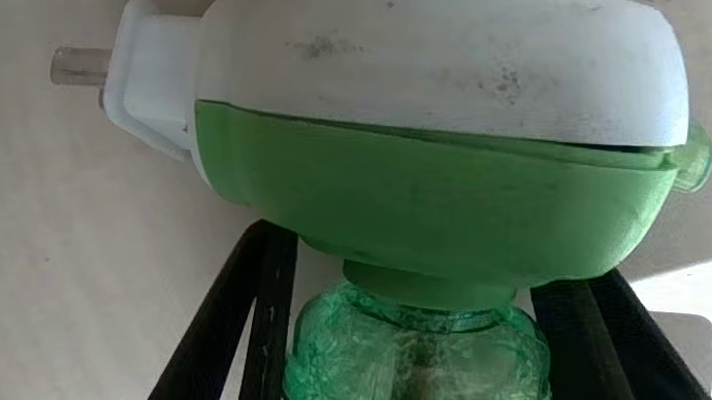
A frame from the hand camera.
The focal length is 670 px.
true distance the point at (33, 194) to the point at (1, 121): 0.7 inches
the point at (12, 380) camera range: 6.1 inches
range to the point at (33, 194): 5.9 inches
the point at (44, 252) camera distance: 5.9 inches
range to the point at (85, 231): 5.8 inches
